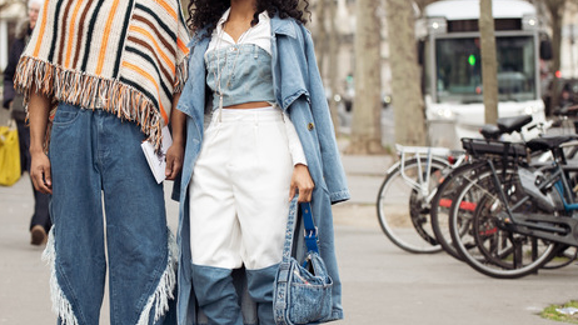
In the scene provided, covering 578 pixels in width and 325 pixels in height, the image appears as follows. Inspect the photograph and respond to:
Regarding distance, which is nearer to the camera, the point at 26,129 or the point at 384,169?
the point at 26,129

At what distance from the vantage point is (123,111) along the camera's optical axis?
5.33 meters

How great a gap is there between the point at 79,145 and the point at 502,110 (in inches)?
713

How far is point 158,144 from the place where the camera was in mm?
5397

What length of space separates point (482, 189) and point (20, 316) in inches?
135

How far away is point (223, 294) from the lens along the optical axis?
5.27 m

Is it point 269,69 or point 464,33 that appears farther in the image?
point 464,33

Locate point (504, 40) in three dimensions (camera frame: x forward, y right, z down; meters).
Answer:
(23.51, 3.61, -2.04)

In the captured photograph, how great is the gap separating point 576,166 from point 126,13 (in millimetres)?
4740

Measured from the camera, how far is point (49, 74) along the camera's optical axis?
5.37m

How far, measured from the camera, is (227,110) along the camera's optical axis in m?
5.35

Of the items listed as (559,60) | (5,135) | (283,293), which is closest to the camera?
(283,293)

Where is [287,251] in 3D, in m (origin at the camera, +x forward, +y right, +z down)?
(5.21, -0.01, 0.33)

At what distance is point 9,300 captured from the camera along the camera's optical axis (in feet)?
27.5

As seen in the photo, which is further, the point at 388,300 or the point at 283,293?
the point at 388,300

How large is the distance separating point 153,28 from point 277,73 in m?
0.53

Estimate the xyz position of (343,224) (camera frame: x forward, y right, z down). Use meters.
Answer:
(13.98, 0.54, 0.62)

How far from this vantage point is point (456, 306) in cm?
848

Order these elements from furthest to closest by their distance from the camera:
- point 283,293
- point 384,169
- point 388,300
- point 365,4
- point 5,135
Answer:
point 365,4, point 384,169, point 5,135, point 388,300, point 283,293

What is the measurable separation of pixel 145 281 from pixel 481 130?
4936 mm

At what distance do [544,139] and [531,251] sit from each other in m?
0.92

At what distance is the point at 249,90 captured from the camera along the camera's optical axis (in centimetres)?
533

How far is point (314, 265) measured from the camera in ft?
17.1
